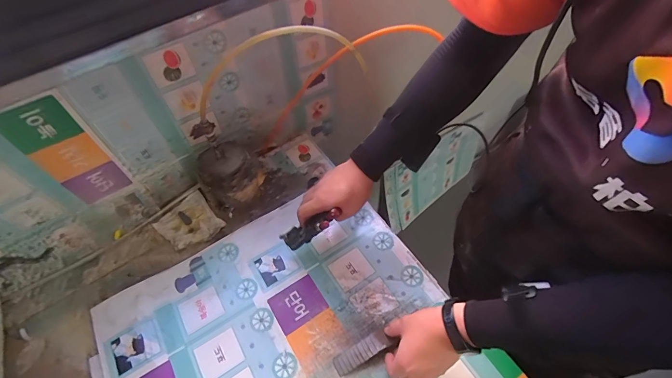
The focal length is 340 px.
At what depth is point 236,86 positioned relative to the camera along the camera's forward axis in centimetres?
61.1

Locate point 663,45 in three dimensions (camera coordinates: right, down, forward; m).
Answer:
(0.201, -0.088, 0.207)

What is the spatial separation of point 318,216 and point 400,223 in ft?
2.940

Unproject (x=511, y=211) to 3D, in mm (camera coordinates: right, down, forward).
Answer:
(245, 31, 472)

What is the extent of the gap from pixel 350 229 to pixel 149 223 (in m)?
0.395

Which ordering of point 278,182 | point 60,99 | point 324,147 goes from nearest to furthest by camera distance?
point 60,99 → point 278,182 → point 324,147

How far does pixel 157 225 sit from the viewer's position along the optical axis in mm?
660

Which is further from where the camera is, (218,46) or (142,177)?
(142,177)

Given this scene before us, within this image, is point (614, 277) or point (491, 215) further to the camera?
point (491, 215)

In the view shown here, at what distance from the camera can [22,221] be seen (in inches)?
21.57

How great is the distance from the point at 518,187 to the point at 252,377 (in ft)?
1.567

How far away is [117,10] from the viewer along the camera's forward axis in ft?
1.441

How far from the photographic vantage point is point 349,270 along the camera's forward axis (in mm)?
607

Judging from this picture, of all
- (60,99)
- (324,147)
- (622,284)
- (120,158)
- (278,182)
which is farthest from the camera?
(324,147)

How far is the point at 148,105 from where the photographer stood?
1.768 ft

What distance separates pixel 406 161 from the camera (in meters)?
0.538

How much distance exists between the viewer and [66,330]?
56.6 cm

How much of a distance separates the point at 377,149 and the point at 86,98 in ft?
1.393

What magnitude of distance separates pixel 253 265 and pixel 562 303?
1.551ft

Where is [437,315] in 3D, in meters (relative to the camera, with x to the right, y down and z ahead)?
(0.130, 0.161, 0.431)

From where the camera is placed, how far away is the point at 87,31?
44.3 centimetres

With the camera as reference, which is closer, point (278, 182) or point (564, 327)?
point (564, 327)

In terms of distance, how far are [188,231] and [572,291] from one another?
2.010 ft
